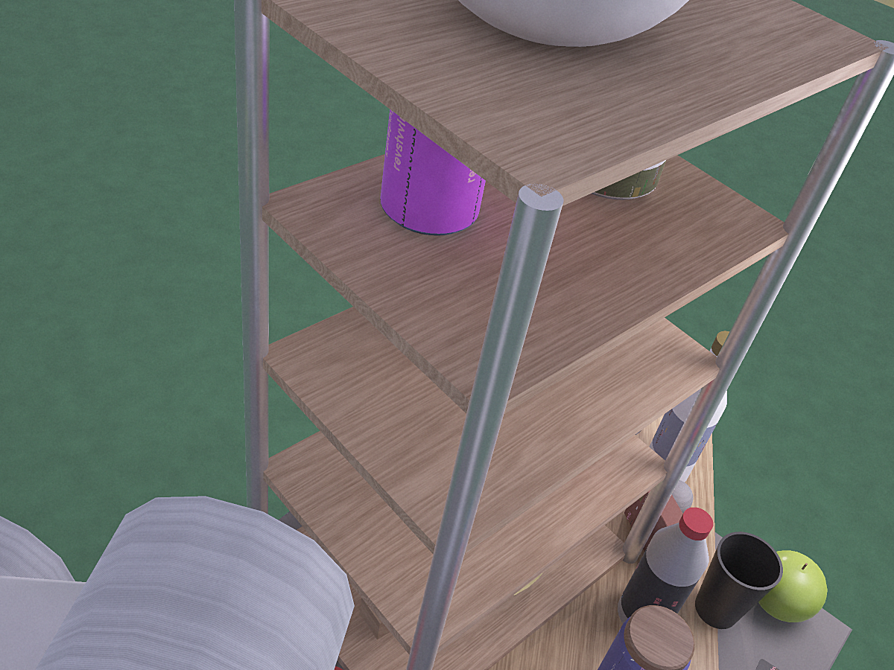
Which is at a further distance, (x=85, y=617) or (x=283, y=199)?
(x=283, y=199)

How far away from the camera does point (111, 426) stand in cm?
200.3

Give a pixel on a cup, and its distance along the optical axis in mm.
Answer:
(748, 567), 982 mm

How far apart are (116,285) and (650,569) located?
1.825 metres

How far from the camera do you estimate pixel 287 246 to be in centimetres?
254.6

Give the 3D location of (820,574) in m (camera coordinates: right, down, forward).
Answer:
(0.413, 0.265, 0.980)

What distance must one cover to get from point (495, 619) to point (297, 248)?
1.681 feet

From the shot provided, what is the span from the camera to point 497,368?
0.481m

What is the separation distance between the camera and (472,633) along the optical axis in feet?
3.051

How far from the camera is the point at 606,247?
25.96 inches

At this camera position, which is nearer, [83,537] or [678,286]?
[678,286]

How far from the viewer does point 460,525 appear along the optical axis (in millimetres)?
584

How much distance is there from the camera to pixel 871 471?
2.231 meters

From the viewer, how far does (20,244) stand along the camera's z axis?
7.851 feet

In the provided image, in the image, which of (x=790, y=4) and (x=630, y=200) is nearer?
(x=790, y=4)

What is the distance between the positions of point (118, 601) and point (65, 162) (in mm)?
2661

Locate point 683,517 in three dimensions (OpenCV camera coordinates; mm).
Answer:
(230, 178, 864)

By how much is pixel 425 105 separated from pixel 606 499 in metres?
0.537
